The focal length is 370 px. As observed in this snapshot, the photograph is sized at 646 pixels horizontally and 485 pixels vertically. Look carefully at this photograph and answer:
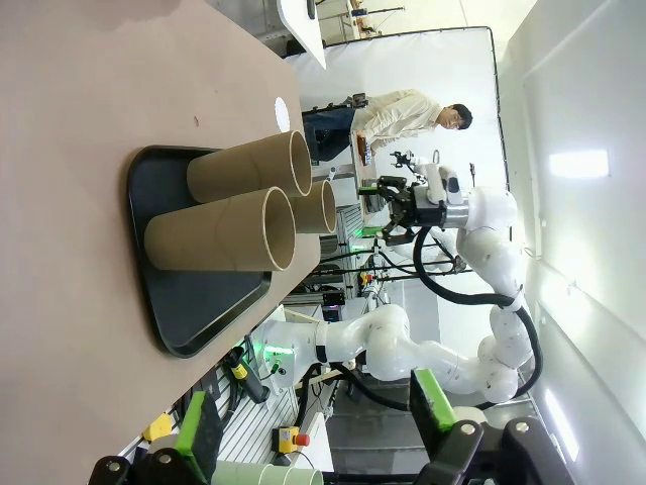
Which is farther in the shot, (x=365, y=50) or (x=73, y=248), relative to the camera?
(x=365, y=50)

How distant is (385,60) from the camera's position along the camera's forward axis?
10.437 ft

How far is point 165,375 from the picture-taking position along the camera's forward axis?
16.04 inches

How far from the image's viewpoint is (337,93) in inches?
130.36

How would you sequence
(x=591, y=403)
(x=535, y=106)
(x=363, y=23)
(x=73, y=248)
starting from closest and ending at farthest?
(x=73, y=248), (x=591, y=403), (x=535, y=106), (x=363, y=23)

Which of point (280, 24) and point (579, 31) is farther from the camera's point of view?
point (579, 31)

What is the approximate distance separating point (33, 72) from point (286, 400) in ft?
3.499

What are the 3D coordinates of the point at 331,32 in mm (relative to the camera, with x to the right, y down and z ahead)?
(167, -2404, 3564)

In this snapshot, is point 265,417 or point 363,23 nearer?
point 265,417

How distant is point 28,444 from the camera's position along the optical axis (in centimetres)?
20.4

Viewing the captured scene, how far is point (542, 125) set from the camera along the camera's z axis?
3.047 metres

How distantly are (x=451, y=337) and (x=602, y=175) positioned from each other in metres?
2.235

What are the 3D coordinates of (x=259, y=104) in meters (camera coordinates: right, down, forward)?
(-0.125, -0.323, 0.762)

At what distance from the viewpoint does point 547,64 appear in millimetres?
2635

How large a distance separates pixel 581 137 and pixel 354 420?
354.9cm

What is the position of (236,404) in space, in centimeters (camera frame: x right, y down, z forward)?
(-18.6, 36.0, 79.1)

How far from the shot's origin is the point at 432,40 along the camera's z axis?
10.066 feet

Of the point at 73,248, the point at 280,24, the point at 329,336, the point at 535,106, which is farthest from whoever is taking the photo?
the point at 535,106

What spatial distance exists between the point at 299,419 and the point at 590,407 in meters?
2.749

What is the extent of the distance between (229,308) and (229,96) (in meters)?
0.378

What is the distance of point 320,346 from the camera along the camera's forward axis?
3.012ft

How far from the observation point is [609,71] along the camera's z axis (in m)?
1.701

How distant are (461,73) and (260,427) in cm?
348.7
